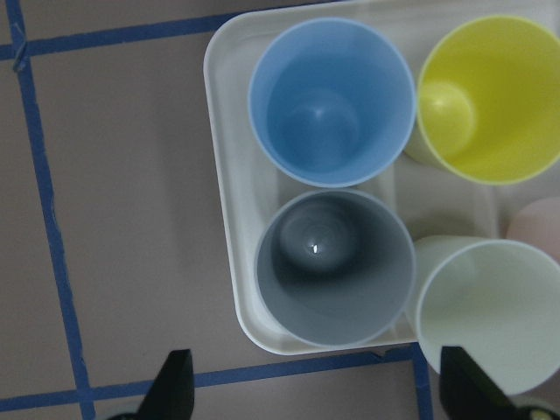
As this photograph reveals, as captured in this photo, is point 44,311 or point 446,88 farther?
point 44,311

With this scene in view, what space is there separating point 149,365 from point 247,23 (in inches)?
9.13

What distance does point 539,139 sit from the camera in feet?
0.662

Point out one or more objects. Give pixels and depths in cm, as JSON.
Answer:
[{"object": "cup", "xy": [336, 268], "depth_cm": 25.7}]

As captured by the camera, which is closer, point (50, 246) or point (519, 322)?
point (519, 322)

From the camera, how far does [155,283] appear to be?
0.882 ft

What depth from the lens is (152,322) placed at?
27.1 cm

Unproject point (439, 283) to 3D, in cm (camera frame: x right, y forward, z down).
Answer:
(10.1, 26.2, 4.8)

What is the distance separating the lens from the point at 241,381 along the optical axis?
275mm

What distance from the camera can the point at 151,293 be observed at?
269 millimetres

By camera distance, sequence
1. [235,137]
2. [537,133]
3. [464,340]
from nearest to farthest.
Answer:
[537,133] < [464,340] < [235,137]

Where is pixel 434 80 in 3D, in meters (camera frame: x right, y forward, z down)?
(0.091, 0.244, -0.077)

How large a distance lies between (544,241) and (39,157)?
1.066 ft

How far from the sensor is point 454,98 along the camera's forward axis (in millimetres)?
247

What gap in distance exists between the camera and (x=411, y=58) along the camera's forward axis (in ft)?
0.835

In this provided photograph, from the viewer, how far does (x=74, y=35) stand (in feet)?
0.845

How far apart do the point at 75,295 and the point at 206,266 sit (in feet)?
0.294

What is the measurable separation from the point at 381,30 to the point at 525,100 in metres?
0.095
